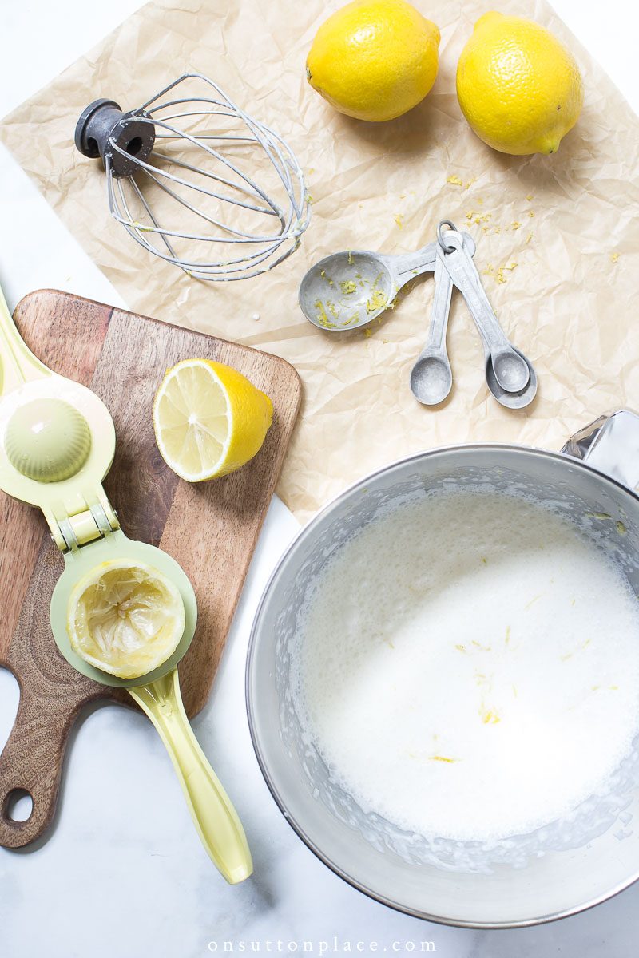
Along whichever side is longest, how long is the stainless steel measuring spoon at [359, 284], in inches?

3.8 in

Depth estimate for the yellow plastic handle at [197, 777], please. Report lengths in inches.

20.8 in

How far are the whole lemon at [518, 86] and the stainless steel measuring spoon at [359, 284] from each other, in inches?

5.0 in

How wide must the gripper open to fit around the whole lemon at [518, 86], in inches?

2.4 in

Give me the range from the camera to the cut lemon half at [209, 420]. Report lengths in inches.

20.4 in

